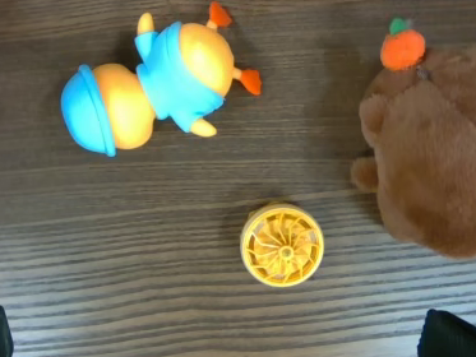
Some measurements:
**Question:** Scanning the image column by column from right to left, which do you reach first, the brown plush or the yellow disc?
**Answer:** the brown plush

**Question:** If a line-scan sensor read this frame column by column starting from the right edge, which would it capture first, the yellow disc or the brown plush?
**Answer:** the brown plush

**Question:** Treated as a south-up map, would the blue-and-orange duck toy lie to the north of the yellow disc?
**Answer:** no

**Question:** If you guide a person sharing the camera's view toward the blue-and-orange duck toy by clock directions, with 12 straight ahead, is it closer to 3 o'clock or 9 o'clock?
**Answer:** 9 o'clock

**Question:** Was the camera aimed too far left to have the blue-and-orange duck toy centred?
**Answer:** no

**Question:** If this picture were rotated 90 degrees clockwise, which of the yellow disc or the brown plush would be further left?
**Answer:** the yellow disc

